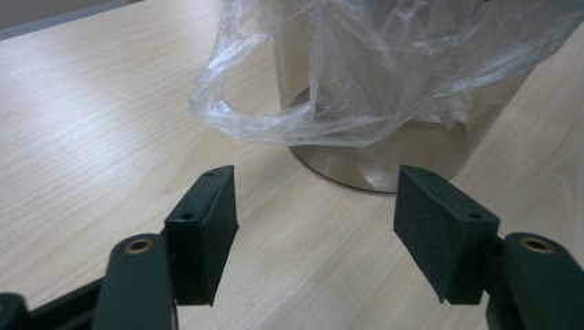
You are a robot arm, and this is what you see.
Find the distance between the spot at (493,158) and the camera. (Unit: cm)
Maybe 21.4 centimeters.

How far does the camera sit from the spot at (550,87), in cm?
27.5 centimeters or so.

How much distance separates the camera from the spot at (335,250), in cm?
The spot at (335,250) sits about 16.8 centimeters away.

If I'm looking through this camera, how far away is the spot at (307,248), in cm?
16.9 centimeters from the camera.

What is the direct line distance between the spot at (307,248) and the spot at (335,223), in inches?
Around 0.9 inches.

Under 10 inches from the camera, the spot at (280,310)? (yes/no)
Yes

